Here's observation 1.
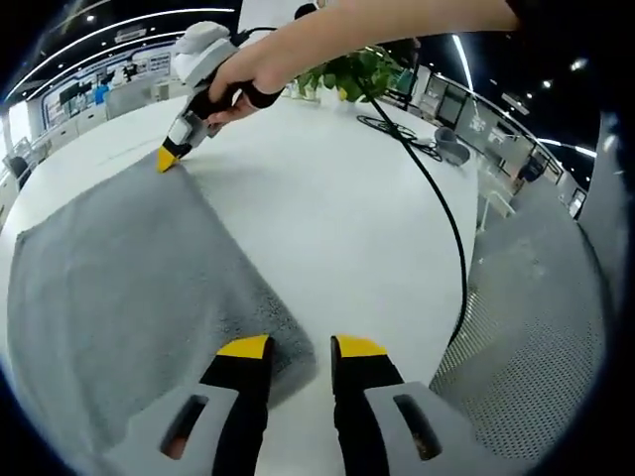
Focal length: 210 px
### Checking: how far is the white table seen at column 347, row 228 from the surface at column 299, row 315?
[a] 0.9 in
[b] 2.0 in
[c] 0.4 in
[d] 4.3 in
[d] 4.3 in

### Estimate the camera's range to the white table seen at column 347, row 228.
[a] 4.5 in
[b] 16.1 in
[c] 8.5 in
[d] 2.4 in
[c] 8.5 in

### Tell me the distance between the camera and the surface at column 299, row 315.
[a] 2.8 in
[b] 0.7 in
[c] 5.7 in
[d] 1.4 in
[c] 5.7 in

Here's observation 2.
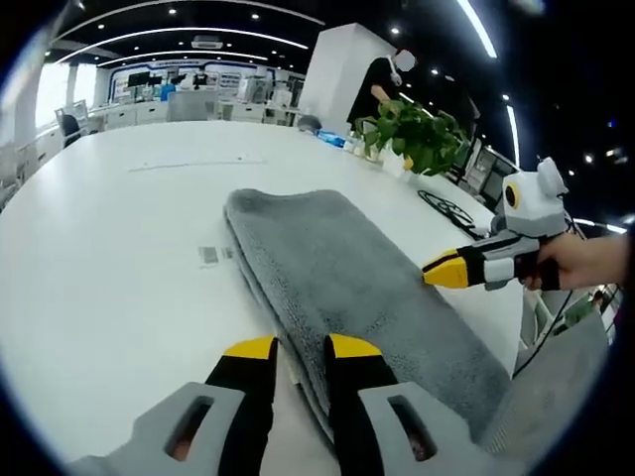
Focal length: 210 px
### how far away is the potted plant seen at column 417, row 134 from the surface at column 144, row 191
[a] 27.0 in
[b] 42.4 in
[a] 27.0 in

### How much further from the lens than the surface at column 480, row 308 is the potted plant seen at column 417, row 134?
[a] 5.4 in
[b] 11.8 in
[b] 11.8 in

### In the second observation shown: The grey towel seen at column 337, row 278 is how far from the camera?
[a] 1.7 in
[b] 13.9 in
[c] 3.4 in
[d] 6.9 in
[d] 6.9 in

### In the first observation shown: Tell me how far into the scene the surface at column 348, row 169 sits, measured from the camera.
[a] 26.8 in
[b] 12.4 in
[b] 12.4 in

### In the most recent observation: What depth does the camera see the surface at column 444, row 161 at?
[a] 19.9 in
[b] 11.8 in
[a] 19.9 in

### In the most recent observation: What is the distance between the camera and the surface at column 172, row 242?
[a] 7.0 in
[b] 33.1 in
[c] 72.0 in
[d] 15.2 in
[a] 7.0 in

